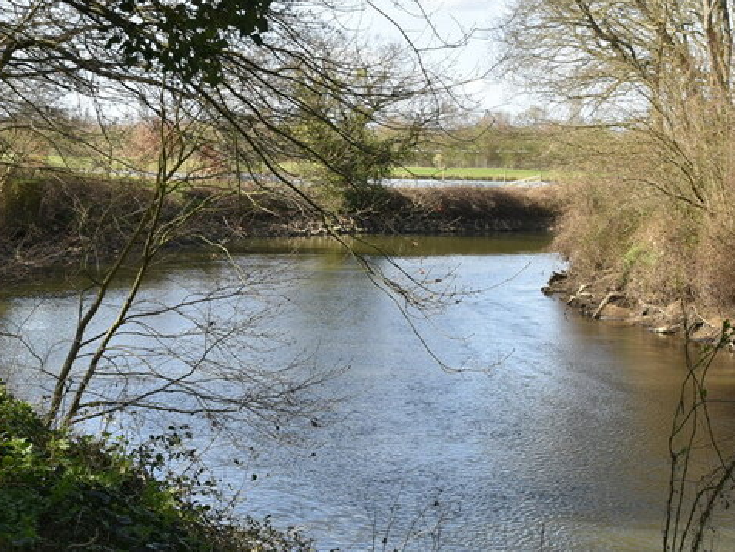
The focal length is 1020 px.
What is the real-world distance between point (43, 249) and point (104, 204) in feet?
7.94

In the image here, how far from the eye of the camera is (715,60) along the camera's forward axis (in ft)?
69.4

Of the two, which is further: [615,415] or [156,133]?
[615,415]

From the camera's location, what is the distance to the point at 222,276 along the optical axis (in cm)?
1192

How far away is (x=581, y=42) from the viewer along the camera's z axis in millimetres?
23257

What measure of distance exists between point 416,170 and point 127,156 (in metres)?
4.26

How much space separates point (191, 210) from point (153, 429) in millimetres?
2772

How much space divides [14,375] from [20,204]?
39.8ft

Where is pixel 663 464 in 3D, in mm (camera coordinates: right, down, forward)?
(3347, 2133, 11633)

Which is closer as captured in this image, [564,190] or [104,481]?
[104,481]

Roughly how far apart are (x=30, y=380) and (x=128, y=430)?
2264mm

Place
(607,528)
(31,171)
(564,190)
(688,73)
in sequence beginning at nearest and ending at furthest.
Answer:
(607,528)
(31,171)
(688,73)
(564,190)

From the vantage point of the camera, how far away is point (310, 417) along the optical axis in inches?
421

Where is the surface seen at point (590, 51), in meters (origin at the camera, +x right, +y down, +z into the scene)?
(5.07, -5.09, 23.02)

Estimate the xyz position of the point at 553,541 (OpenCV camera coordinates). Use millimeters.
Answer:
(1656, 2361, 9143)

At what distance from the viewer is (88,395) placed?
11247 mm

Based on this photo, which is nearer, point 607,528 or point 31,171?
point 607,528

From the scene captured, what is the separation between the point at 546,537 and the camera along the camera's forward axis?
9227mm

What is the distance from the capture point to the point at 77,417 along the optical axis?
377 inches

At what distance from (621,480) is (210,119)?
6062 millimetres

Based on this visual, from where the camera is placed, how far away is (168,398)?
11873 mm

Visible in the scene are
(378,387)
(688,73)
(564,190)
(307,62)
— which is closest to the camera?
(307,62)

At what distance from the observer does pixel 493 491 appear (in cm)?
1043
